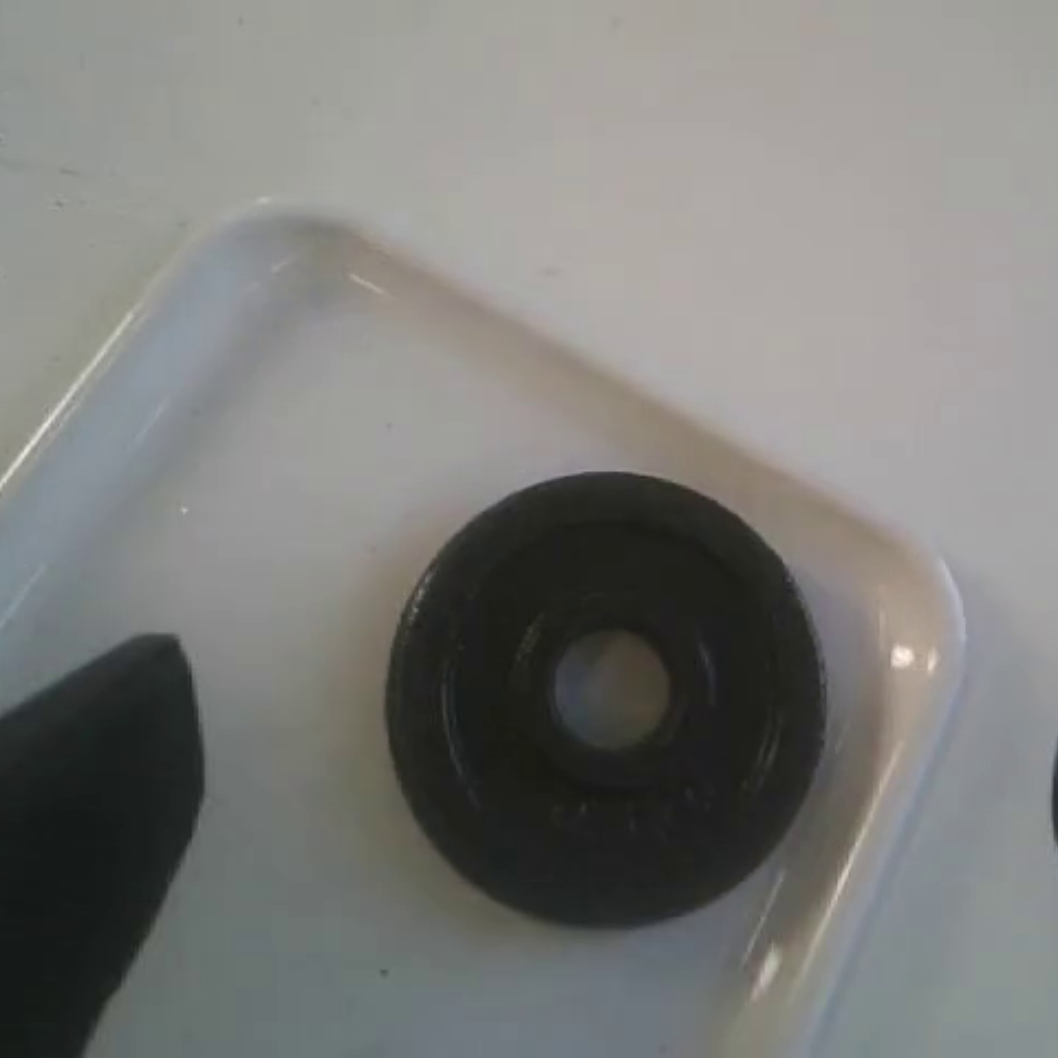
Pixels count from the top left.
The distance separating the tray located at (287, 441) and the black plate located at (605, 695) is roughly 0.093 metres.
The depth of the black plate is 0.233 metres.
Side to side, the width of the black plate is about 0.090 metres.
